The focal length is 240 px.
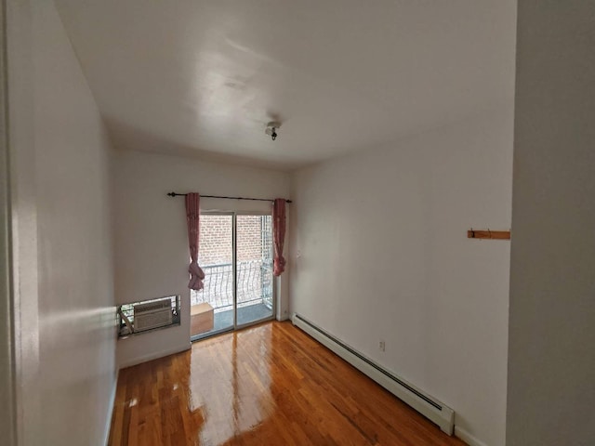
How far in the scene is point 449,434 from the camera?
1.91 metres

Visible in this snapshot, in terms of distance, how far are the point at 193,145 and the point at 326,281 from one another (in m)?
2.39

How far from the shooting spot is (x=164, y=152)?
2906 millimetres

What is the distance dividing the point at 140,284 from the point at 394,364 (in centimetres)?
301

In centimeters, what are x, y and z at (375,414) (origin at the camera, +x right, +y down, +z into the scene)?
(69, 171, 209)

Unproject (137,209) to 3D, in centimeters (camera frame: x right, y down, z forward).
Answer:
(-193, -16, 284)

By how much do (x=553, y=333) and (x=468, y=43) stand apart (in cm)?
124

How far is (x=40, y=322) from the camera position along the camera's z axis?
0.68m

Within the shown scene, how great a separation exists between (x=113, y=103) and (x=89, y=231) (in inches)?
36.9

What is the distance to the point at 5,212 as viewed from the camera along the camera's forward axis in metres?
0.43

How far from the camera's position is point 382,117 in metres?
1.87

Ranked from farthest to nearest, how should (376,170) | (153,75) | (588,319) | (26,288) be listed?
(376,170) → (153,75) → (26,288) → (588,319)

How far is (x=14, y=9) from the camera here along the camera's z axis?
18.7 inches

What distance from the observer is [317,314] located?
3445mm

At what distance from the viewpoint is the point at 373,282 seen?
8.59 ft

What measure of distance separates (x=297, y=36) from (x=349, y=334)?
2966 mm

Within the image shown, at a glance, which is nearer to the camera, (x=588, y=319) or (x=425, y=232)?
(x=588, y=319)

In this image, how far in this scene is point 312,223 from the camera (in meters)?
3.53

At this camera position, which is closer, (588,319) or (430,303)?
(588,319)

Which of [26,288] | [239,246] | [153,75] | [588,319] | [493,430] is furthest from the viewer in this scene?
[239,246]

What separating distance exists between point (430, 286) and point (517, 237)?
1.87 meters

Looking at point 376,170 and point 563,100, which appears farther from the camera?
point 376,170

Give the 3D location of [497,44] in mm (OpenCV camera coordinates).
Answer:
(905, -809, 1064)
